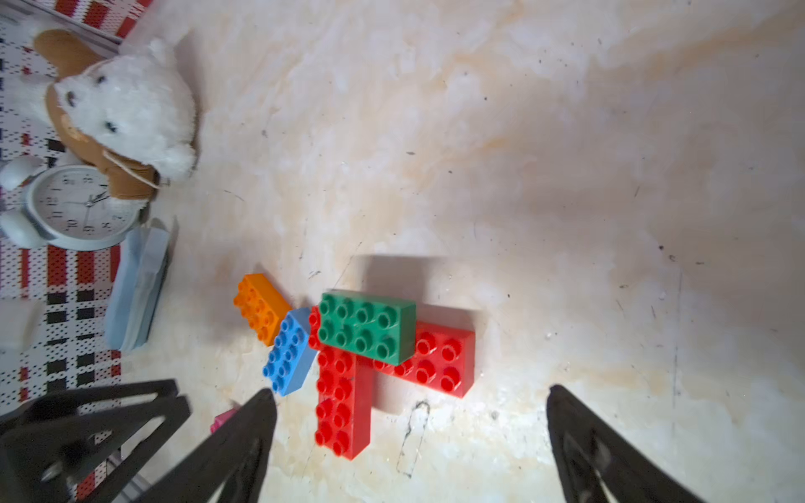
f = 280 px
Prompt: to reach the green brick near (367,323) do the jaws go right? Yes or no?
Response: No.

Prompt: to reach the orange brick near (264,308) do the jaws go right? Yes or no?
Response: No.

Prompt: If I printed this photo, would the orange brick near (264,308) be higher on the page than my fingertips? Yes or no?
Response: Yes.

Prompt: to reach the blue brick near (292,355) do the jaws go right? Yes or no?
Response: No.

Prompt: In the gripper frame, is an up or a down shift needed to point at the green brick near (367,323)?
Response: Down.

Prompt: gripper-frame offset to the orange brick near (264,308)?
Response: Left: 12.9 cm; down: 7.2 cm; forward: 14.2 cm.

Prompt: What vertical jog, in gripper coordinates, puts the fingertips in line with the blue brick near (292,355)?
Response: Down: 8.8 cm.

